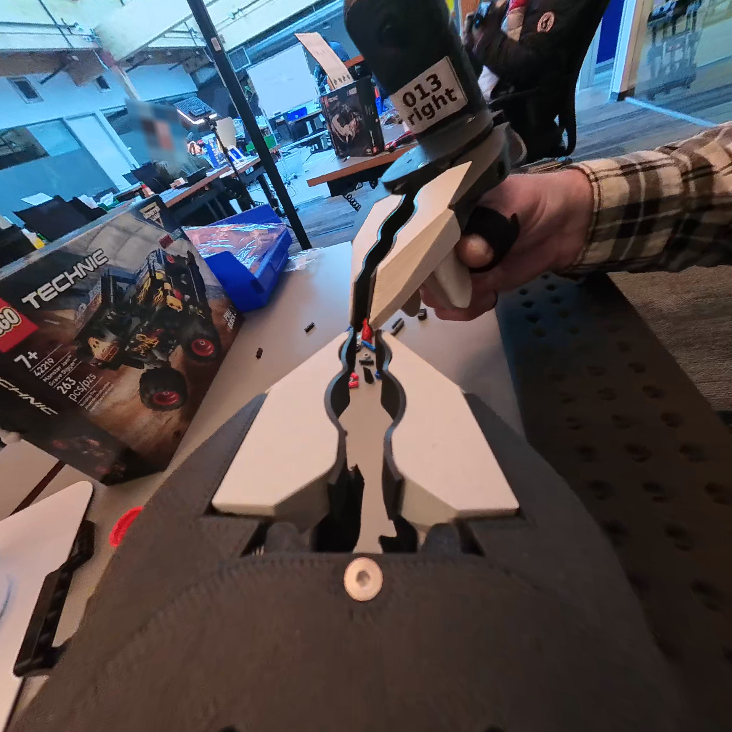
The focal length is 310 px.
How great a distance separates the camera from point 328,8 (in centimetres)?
447.8

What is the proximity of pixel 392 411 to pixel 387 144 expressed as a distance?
1.627 metres

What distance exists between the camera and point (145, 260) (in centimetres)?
33.3

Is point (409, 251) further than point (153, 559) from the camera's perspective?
Yes

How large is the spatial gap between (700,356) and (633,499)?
1.215m

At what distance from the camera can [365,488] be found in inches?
8.99

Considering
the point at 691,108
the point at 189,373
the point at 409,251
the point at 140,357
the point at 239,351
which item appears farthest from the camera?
the point at 691,108

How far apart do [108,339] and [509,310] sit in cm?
37.0

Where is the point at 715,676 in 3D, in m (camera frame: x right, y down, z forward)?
(0.128, 0.114, 0.112)

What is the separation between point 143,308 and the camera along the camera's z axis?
0.318m

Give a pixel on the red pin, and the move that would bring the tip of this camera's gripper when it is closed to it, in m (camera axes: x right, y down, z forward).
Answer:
(365, 331), offset (0.000, -0.001, -0.009)

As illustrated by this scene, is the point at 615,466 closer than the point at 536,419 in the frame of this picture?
Yes

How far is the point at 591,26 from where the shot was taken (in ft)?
4.159

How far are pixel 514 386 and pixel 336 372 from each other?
0.625ft

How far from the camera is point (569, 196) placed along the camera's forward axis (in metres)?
0.206

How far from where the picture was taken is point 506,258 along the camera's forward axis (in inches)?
8.43

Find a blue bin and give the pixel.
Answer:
(245,257)

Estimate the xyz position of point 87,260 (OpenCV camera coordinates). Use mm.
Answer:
(-249, -94, 274)

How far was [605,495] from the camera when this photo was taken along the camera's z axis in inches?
6.40
